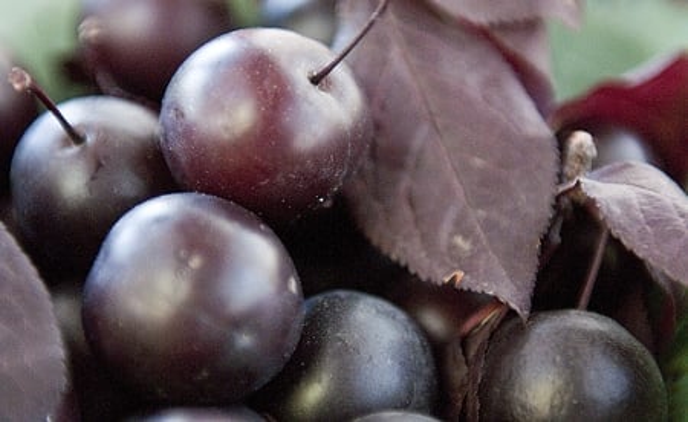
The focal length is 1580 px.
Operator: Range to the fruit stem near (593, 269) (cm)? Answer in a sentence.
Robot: The fruit stem near (593, 269) is at a depth of 22.3 cm.
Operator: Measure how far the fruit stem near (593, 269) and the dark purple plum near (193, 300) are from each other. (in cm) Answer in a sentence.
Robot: Measured in 3D, the distance from the fruit stem near (593, 269) to the dark purple plum near (193, 300) is 6.3 cm.
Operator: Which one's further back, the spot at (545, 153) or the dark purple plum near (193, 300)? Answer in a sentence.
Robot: From the camera's viewpoint, the farther of the spot at (545, 153) and the dark purple plum near (193, 300) is the spot at (545, 153).
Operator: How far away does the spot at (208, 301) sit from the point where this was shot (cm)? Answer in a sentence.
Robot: Along the camera's viewing axis, the spot at (208, 301) is 19.0 cm out.
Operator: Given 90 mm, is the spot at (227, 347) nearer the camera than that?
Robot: No.
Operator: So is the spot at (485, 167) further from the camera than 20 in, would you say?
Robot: No.
